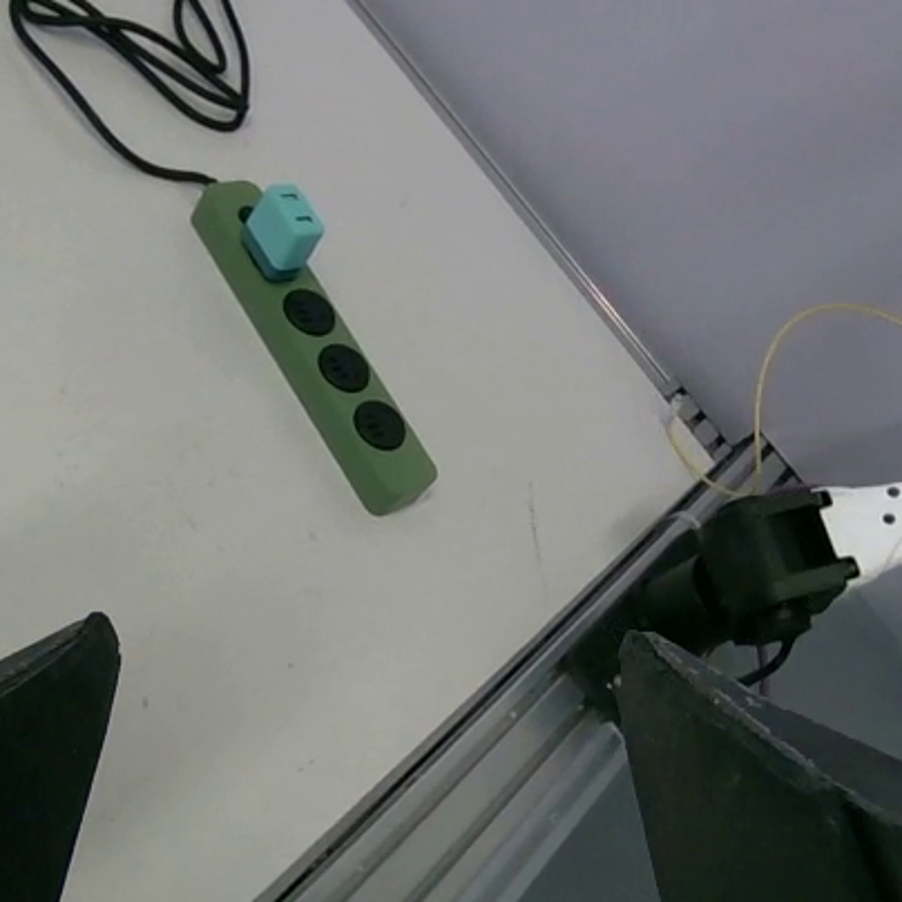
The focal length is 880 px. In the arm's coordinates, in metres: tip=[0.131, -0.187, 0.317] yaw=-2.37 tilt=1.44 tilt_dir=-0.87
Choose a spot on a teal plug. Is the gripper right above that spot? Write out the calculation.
Teal plug: pixel (282, 224)
Spot straight below the gripper: (37, 893)
Offset right in the picture ~ 0.047 m
Offset up in the picture ~ 0.380 m
Picture right, in the arm's axes = (cos(yaw), sin(yaw)) = (cos(-2.37), sin(-2.37)) = (-0.717, -0.697)
Picture up, in the arm's axes = (-sin(yaw), cos(yaw)) = (0.697, -0.717)
Move = offset right * picture right + offset up * picture up = 0.047 * (-0.717, -0.697) + 0.380 * (0.697, -0.717) = (0.231, -0.305) m
Target = tip + move = (0.131, -0.187) + (0.231, -0.305) = (0.362, -0.492) m
Distance to move = sqrt(0.231**2 + (-0.305)**2) = 0.383 m
Lined up (within 0.02 m)? 0.383 >= 0.02, so no
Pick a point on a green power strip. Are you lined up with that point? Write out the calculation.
Green power strip: pixel (298, 322)
Spot straight below the gripper: (37, 893)
Offset right in the picture ~ 0.079 m
Offset up in the picture ~ 0.350 m
Picture right, in the arm's axes = (cos(yaw), sin(yaw)) = (cos(-2.37), sin(-2.37)) = (-0.717, -0.697)
Picture up, in the arm's axes = (-sin(yaw), cos(yaw)) = (0.697, -0.717)
Move = offset right * picture right + offset up * picture up = 0.079 * (-0.717, -0.697) + 0.350 * (0.697, -0.717) = (0.187, -0.306) m
Target = tip + move = (0.131, -0.187) + (0.187, -0.306) = (0.318, -0.493) m
Distance to move = sqrt(0.187**2 + (-0.306)**2) = 0.359 m
Lined up (within 0.02 m)? 0.359 >= 0.02, so no
